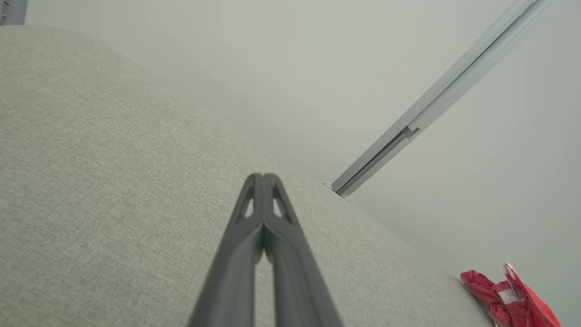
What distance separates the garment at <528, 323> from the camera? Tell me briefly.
It's roughly 17.3 inches from the lens.
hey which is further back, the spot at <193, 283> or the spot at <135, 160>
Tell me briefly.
The spot at <135, 160> is further away.
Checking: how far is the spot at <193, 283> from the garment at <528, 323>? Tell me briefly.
My estimate is 21.0 inches.
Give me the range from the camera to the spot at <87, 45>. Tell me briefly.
14.5 inches, roughly.
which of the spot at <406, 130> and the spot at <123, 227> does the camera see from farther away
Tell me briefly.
It would be the spot at <406, 130>.
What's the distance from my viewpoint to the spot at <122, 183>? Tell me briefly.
Somewhere near 8.7 inches.
